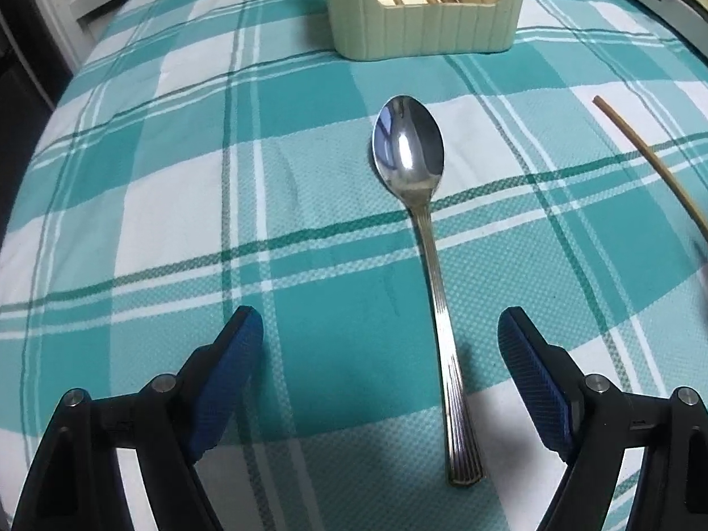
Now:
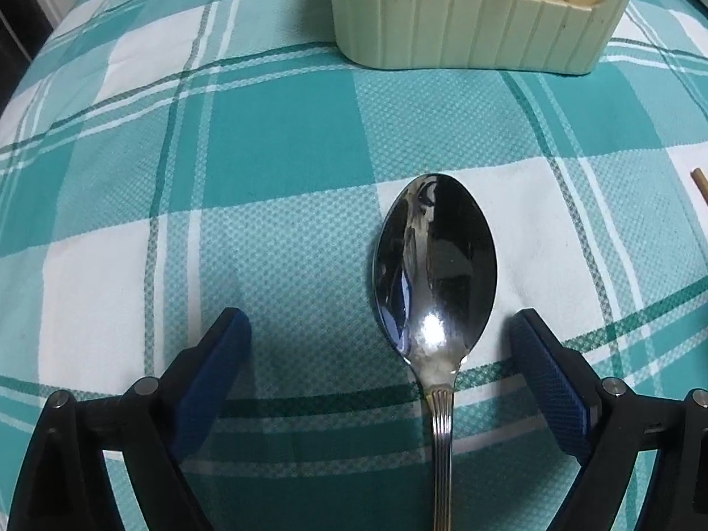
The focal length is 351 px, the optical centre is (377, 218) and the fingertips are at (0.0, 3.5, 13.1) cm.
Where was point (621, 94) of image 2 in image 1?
[533, 59]
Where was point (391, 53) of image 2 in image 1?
[371, 50]
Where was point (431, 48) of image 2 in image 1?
[396, 44]
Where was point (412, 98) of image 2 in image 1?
[387, 74]
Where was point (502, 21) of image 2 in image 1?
[438, 21]
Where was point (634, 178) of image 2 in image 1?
[541, 104]
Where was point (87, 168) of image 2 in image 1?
[160, 133]
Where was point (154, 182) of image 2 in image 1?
[222, 129]
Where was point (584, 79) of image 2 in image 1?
[503, 54]
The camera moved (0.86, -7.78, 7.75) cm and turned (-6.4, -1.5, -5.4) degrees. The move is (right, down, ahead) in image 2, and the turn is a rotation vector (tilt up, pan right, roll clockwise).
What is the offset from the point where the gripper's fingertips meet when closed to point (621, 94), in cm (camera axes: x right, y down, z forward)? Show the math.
Same point in image 1: (533, 59)
Lens distortion: too large to triangulate
Estimated depth ≈ 16.4 cm
Right of the camera ≈ 14.7 cm
Down from the camera ≈ -7.4 cm
Offset = (right, down, depth) − fingertips = (14.7, -7.4, 16.4) − (0.0, 3.5, 13.1) = (14.7, -10.9, 3.3) cm
Between the fingers? no
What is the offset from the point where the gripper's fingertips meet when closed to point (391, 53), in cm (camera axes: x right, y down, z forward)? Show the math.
Same point in image 1: (371, 50)
Lens distortion: too large to triangulate
Estimated depth ≈ 15.5 cm
Right of the camera ≈ 0.7 cm
Down from the camera ≈ -7.9 cm
Offset = (right, down, depth) − fingertips = (0.7, -7.9, 15.5) − (0.0, 3.5, 13.1) = (0.7, -11.4, 2.4) cm
Between the fingers? no
